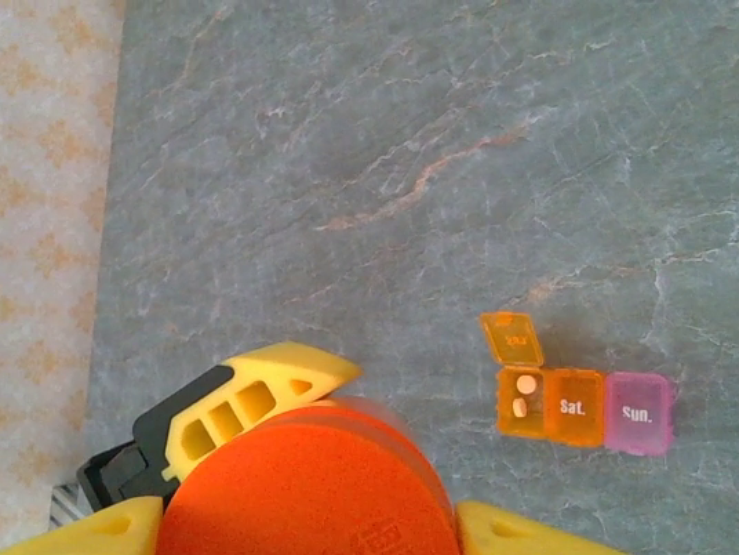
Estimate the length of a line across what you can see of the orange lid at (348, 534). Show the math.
Actual size ≈ 4.4 cm
Opposite edges: (159, 534), (455, 534)
Size in the image = 455 - 159 = 296 px
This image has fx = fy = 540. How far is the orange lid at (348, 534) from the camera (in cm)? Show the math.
Distance from the camera = focal length · actual size / size in the image = 540 · 4.4 / 296 = 8.0 cm
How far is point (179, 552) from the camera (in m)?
0.08
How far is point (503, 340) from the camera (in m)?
0.30
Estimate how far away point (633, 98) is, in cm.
28.9
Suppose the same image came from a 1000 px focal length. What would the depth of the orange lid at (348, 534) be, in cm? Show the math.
Distance from the camera = focal length · actual size / size in the image = 1000 · 4.4 / 296 = 14.9 cm
